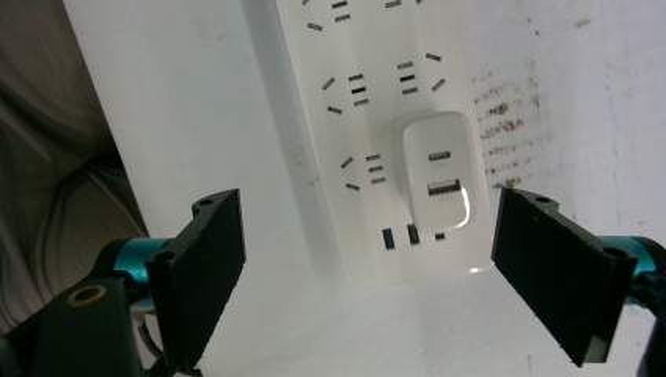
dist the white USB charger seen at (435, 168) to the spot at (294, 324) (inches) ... 6
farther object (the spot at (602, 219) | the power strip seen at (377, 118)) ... spot at (602, 219)
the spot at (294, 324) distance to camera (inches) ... 10
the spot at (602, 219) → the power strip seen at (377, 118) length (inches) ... 6
